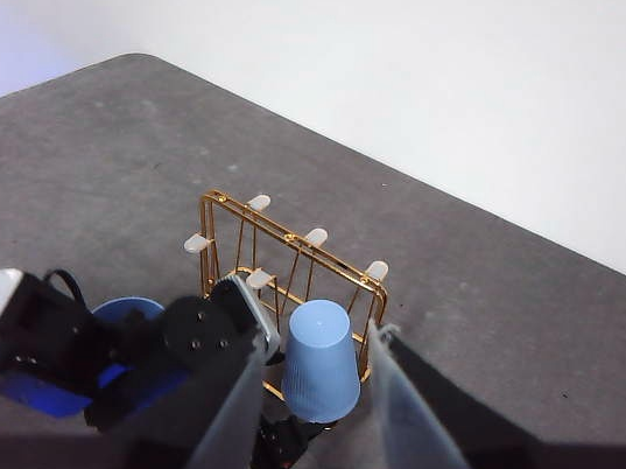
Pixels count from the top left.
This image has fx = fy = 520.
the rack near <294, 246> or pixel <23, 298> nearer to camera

Pixel <23, 298>.

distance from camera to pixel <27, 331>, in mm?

334 millimetres.

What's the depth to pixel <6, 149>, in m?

0.828 metres.

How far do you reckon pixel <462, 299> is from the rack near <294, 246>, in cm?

30.0 centimetres.

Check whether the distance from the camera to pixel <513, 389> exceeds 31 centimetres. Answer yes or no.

Yes.

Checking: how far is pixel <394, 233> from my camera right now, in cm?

81.0 centimetres.

